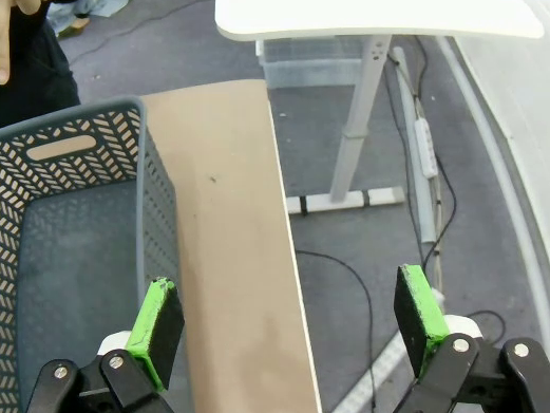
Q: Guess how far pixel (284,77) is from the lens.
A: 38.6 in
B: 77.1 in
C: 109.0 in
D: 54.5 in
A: D
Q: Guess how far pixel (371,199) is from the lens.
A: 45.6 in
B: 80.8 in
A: A
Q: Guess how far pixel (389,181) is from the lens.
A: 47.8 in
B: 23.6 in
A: A
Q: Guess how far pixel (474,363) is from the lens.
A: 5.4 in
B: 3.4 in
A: B
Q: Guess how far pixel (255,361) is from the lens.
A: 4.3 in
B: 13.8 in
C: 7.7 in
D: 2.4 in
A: B
